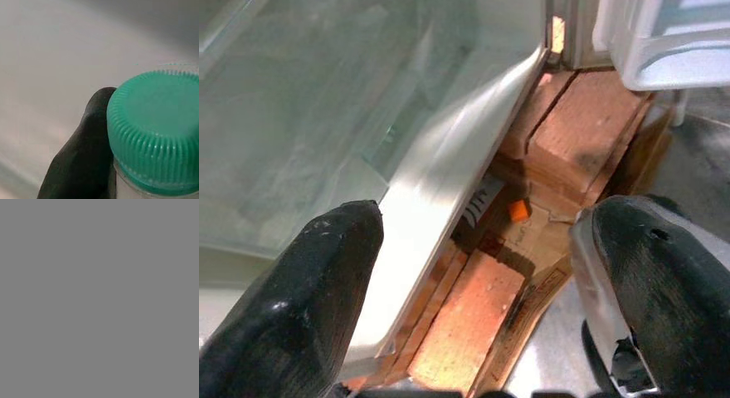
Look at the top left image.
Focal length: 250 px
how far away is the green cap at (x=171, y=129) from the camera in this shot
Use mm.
59 mm
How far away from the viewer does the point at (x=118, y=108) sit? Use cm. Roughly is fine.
6 cm
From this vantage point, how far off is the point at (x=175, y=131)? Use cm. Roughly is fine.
6 cm
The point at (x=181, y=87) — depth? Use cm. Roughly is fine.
7 cm
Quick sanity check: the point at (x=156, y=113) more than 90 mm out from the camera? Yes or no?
No
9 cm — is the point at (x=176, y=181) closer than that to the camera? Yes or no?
Yes
